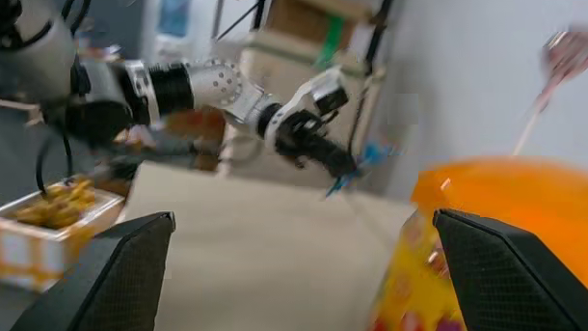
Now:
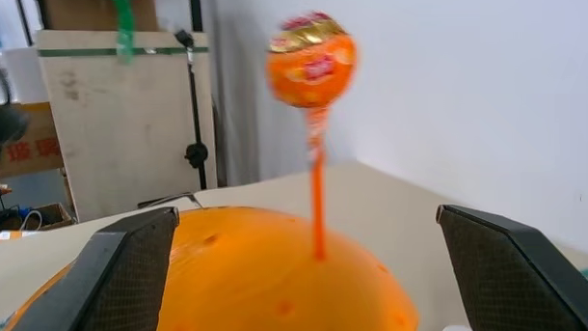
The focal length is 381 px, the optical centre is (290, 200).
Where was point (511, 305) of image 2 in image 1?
on the gripper
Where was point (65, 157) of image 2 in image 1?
[238, 134]
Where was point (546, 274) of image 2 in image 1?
on the gripper
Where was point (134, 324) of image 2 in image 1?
on the gripper
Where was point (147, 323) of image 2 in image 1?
on the gripper
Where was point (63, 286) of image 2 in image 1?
on the gripper
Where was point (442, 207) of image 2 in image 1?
on the gripper
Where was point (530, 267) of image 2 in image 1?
on the gripper
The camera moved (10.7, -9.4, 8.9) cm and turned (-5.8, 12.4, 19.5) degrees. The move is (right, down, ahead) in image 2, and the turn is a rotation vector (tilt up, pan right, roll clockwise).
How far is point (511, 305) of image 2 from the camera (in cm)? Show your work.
Match in image 1: it moves with the camera, so can't triangulate
Depth ≈ 7.2 cm
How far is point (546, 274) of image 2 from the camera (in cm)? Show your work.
Match in image 1: it moves with the camera, so can't triangulate
Depth ≈ 6.5 cm
